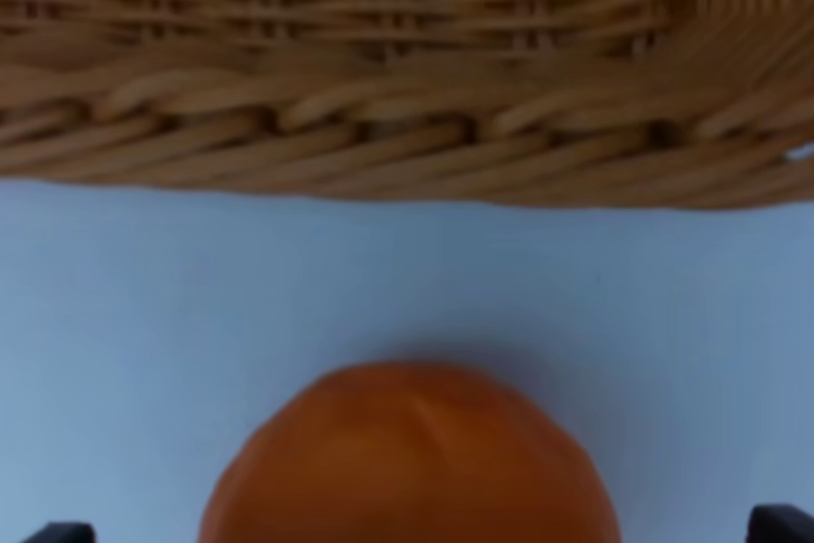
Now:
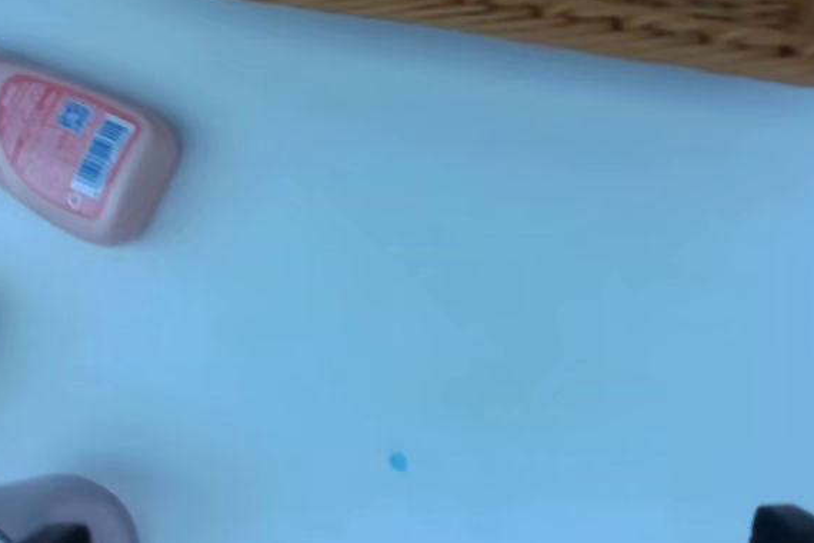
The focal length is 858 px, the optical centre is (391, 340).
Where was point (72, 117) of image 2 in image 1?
out of view
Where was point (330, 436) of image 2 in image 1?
out of view
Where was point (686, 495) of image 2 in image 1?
out of view
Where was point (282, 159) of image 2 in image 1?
out of view
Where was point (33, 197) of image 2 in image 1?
out of view
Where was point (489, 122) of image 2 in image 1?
[190, 272]
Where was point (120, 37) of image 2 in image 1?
out of view
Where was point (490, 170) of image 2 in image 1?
[204, 361]
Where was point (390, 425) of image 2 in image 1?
out of view
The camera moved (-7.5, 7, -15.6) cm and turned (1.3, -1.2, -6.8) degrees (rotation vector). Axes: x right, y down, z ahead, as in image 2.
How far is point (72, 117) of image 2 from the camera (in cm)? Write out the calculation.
In image 1: out of view, so can't triangulate
Depth ≈ 31.3 cm
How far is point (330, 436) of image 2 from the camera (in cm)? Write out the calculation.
In image 1: out of view, so can't triangulate
Depth ≈ 33.8 cm
